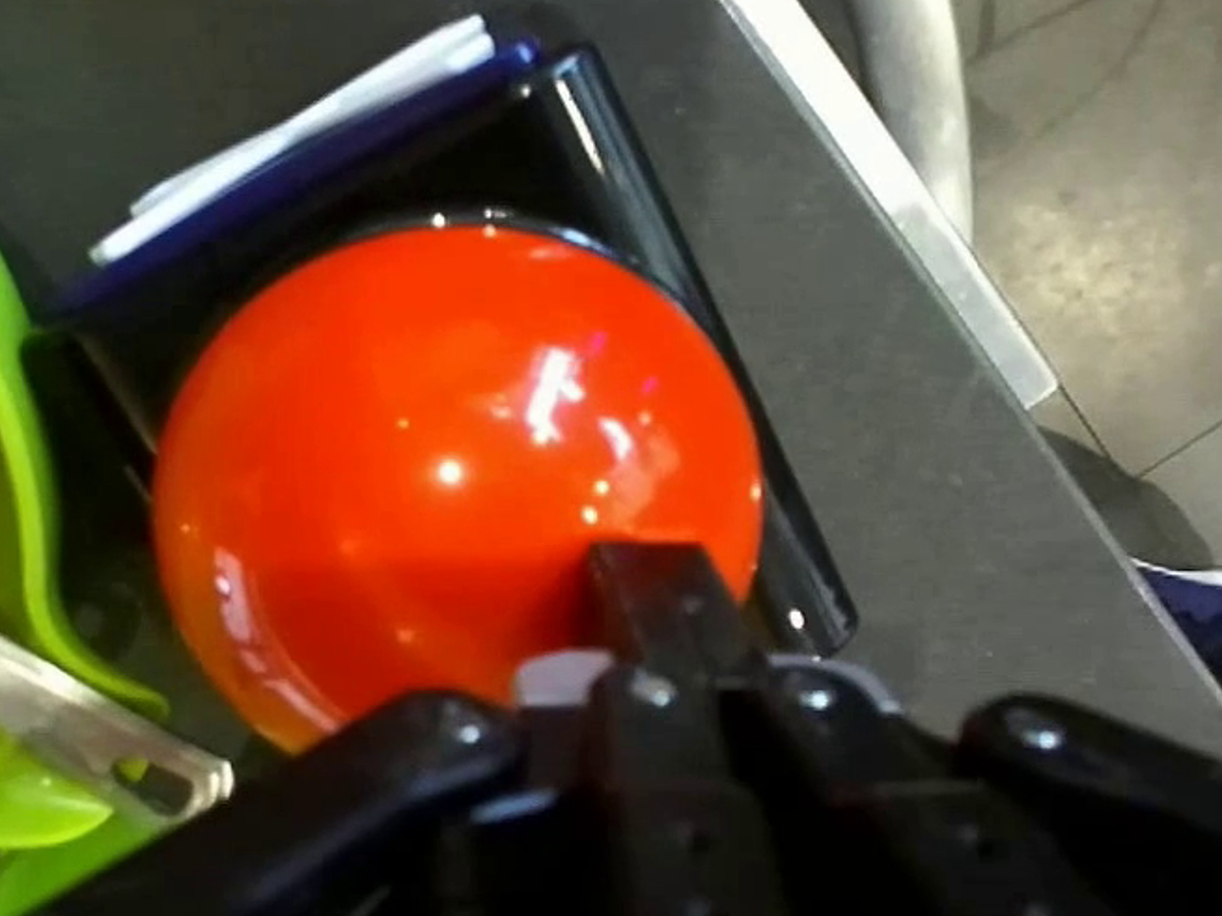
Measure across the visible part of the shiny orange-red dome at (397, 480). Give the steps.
Real size ≈ 8.2 cm
Edges: (163, 580), (711, 348)
Size in pixels = sqrt((711 - 163)^2 + (580 - 348)^2) = 595 px
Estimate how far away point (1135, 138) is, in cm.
112.1
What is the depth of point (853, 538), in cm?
29.8
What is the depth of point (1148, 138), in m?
1.12
